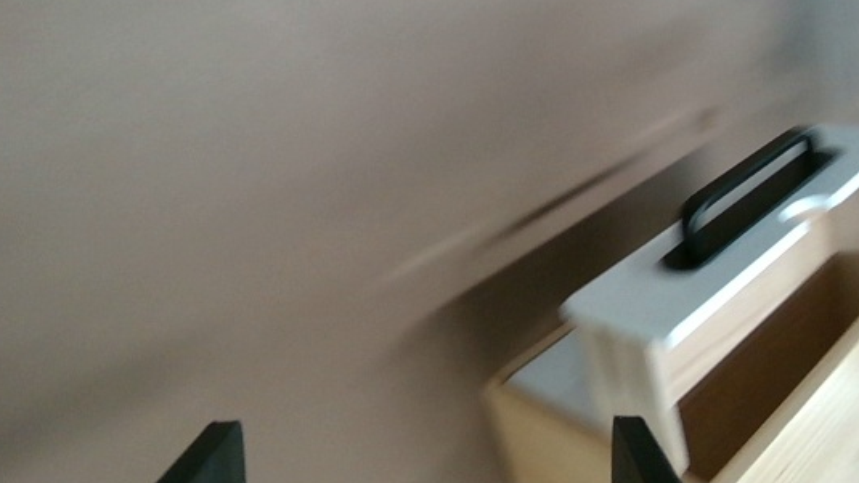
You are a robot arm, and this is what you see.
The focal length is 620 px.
Question: Does the handle at (696, 251) appear on the left or right relative to the tool tip?
[A] left
[B] right
Answer: [B] right

Question: tcp to the handle at (696, 251) along the approach axis, how far
[A] 22.3 cm
[B] 5.4 cm
[C] 11.0 cm
[D] 2.7 cm
Answer: [A] 22.3 cm

